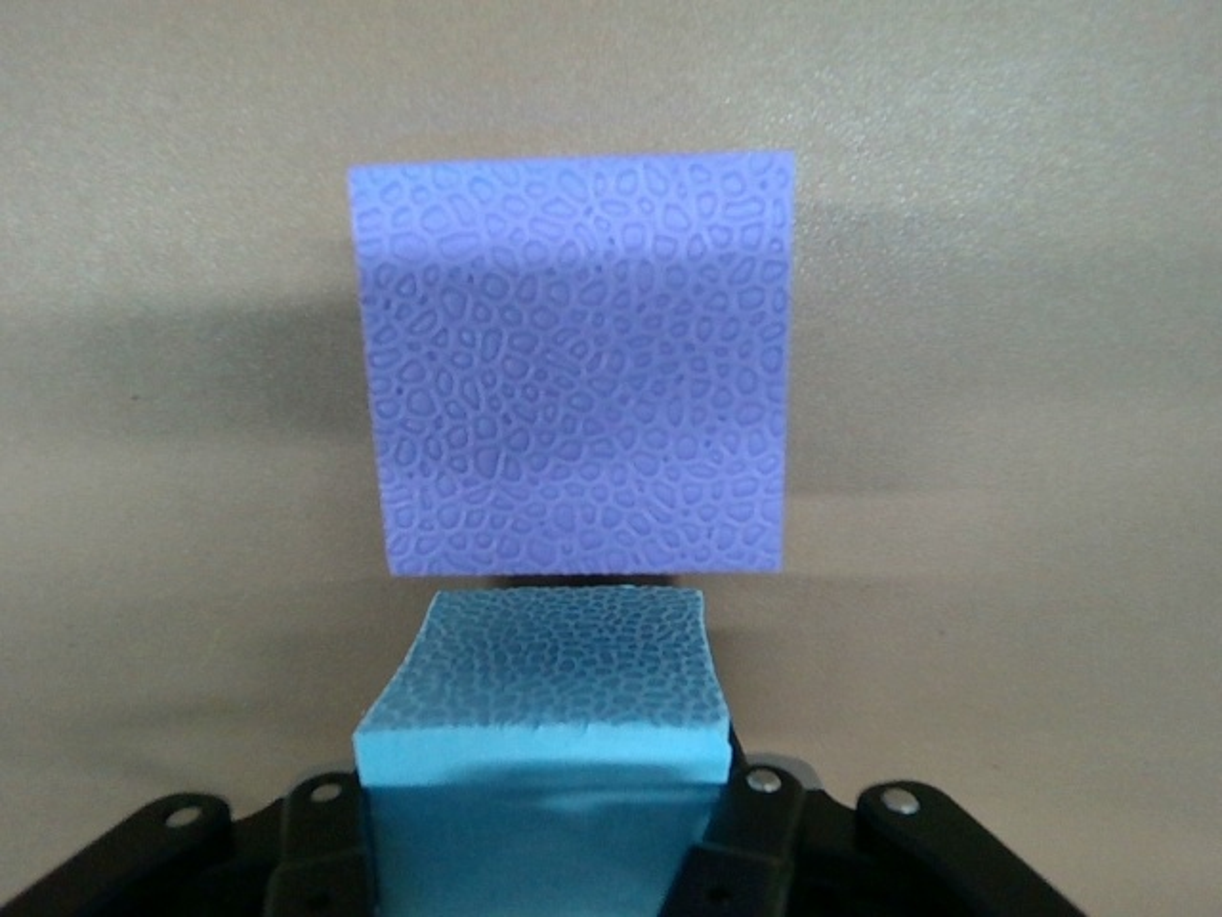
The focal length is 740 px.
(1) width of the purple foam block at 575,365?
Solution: 2.3 in.
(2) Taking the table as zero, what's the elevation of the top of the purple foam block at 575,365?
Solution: 2.6 in.
